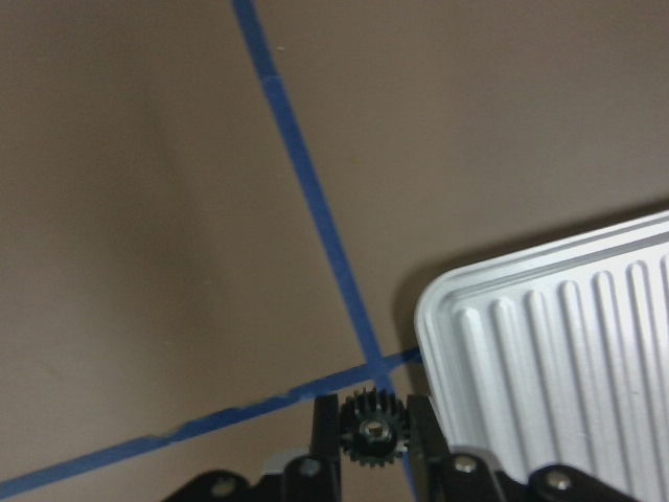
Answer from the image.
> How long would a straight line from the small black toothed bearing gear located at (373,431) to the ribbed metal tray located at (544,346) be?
Around 6.9 in, point to point.
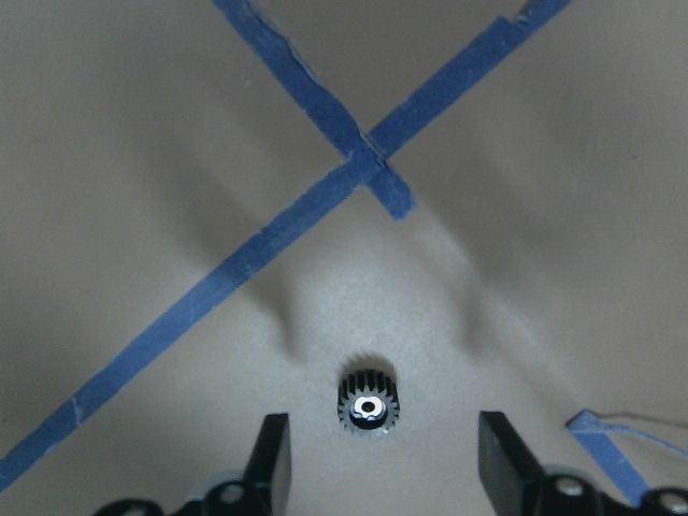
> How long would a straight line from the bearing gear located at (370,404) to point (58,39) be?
Around 5.9 in, point to point.
